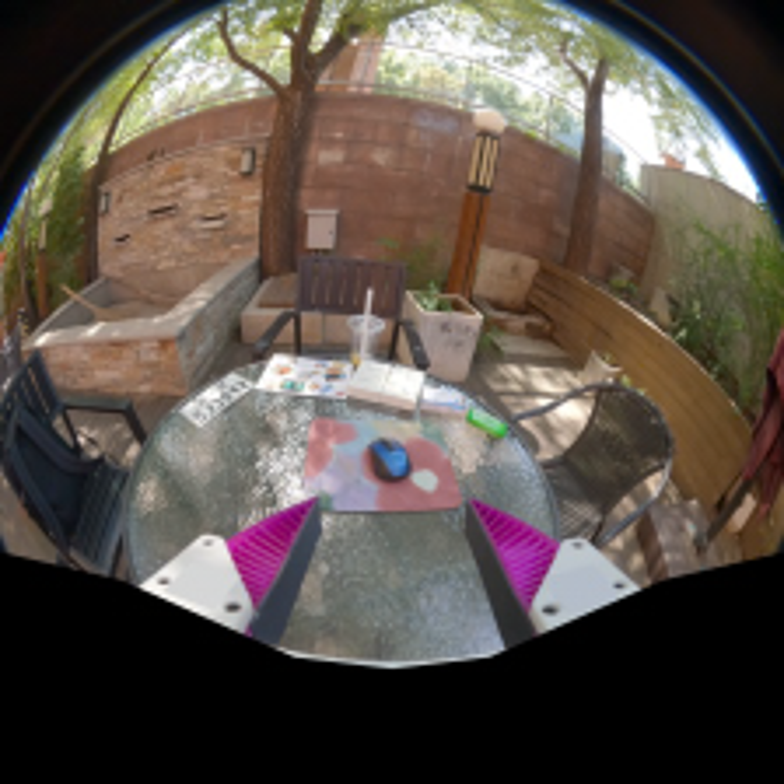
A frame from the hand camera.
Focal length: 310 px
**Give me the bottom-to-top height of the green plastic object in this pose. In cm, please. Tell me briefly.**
It's 2.1 centimeters tall.

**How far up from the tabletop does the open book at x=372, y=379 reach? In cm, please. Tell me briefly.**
I'd say 3.1 centimeters.

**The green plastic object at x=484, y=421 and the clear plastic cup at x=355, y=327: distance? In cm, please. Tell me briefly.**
36.2 centimeters or so.

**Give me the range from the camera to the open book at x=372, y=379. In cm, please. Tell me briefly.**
The camera is 67.4 centimeters from the open book at x=372, y=379.

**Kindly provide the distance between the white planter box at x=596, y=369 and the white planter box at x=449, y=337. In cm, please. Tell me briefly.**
Looks like 145.3 centimeters.

